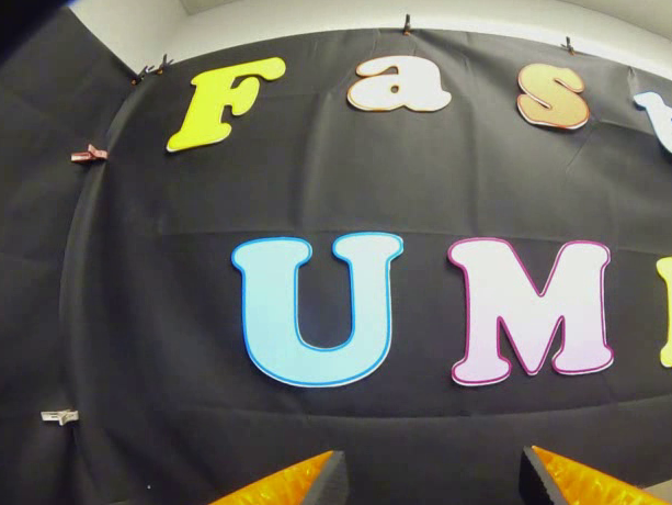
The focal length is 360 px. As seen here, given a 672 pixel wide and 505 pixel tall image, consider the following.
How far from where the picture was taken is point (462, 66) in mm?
788

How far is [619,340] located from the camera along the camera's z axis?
56.0 cm

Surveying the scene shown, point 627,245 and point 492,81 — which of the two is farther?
point 492,81

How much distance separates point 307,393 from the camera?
0.610m

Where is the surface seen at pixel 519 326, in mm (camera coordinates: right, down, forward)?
(343, 156, 600)

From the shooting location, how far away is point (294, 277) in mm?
679

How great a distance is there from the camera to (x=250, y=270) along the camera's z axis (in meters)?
0.696

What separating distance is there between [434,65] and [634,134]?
1.884ft

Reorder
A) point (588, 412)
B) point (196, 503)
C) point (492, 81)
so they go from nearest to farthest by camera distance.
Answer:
1. point (588, 412)
2. point (196, 503)
3. point (492, 81)

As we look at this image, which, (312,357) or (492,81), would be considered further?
(492,81)

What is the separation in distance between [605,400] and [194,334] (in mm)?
872

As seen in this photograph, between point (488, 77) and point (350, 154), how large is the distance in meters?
0.442

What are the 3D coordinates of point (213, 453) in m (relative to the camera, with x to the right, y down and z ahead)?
(-0.287, 0.442, 0.601)

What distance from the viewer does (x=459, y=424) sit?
0.555m

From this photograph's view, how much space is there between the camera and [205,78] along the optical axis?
89.9cm

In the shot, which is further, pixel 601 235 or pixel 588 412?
pixel 601 235

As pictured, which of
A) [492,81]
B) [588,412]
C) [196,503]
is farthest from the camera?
[492,81]

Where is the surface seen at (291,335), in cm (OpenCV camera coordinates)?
(-8.7, 17.0, 64.5)

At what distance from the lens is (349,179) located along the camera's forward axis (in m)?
0.730

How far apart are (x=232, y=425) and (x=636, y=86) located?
1.497 m

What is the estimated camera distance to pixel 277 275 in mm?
685

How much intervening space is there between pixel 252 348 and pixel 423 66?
849 millimetres

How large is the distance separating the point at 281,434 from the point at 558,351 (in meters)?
0.577
